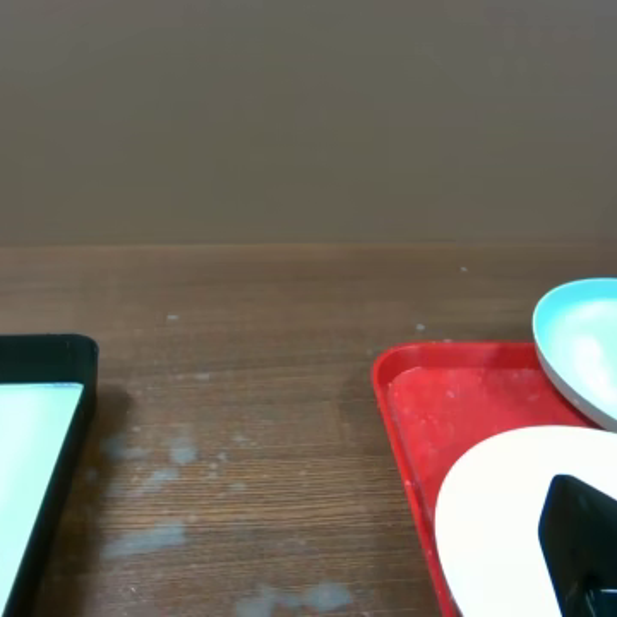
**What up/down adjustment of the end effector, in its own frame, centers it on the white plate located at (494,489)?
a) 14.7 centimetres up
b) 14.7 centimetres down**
b) 14.7 centimetres down

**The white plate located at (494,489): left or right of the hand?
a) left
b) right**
b) right

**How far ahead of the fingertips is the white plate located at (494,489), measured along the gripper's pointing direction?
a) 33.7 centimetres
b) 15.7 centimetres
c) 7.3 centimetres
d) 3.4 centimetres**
b) 15.7 centimetres

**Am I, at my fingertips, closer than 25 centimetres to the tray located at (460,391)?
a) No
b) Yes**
a) No

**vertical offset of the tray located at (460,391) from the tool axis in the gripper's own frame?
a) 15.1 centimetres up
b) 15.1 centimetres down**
b) 15.1 centimetres down

